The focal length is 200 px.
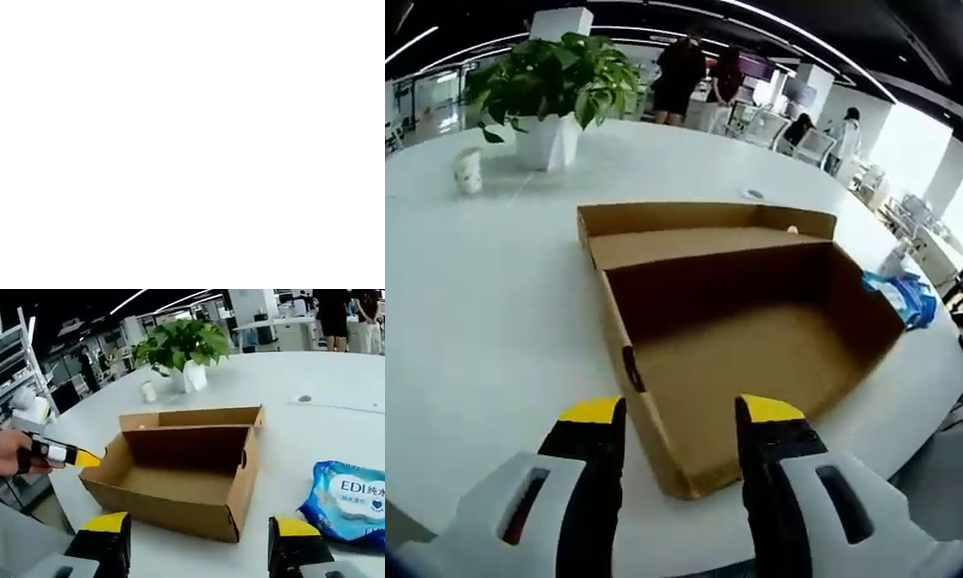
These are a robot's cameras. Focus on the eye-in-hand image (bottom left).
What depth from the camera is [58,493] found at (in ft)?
1.488

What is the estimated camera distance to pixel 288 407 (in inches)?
18.95

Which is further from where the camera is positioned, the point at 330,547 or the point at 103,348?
the point at 103,348

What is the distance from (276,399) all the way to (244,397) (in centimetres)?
10.7

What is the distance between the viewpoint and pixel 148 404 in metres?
0.822

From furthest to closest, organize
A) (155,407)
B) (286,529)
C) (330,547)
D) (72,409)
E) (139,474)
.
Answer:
(72,409) > (155,407) > (139,474) > (330,547) > (286,529)

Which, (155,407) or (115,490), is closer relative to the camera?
(115,490)

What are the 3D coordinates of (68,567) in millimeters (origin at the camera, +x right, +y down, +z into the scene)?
(-48, 52, 53)

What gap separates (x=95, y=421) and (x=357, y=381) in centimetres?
109.0

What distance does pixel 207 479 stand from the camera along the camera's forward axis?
1.170ft

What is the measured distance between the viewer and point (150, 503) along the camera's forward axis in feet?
0.813

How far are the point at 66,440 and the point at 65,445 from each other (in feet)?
1.978

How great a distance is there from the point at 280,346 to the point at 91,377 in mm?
4505

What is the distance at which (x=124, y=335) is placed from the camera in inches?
213.15

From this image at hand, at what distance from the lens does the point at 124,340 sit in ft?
17.908

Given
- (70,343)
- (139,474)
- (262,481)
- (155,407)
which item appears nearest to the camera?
(262,481)

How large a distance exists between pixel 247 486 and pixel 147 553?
0.590ft

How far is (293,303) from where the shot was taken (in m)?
3.843

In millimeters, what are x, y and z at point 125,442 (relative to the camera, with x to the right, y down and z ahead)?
(-152, 20, 435)

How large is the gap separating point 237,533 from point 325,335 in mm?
2845

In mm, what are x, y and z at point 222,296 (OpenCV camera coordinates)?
(879, -4057, 4919)

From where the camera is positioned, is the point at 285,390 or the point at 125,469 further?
the point at 285,390

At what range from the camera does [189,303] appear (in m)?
5.110
